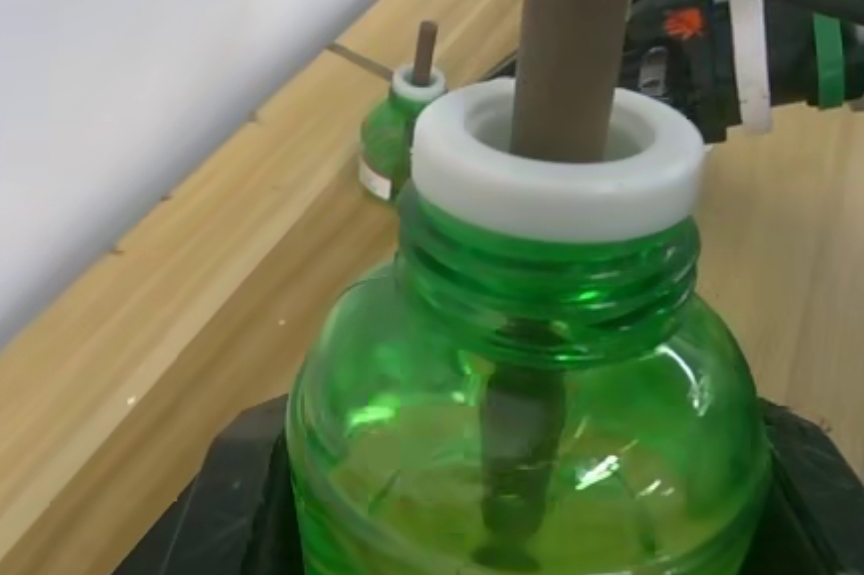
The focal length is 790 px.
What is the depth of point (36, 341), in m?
0.31
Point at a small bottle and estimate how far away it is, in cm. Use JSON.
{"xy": [417, 82], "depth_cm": 30.7}
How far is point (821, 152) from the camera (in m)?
0.41
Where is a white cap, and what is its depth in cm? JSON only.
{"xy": [634, 193], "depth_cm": 5.8}
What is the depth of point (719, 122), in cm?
27.8
